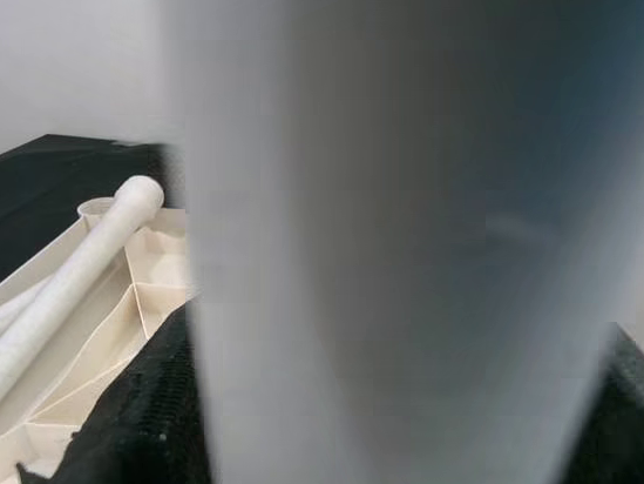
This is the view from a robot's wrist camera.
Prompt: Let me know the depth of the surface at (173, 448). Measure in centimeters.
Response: 6.3

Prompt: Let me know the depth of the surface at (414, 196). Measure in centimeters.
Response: 5.6

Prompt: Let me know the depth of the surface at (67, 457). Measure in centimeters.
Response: 6.2

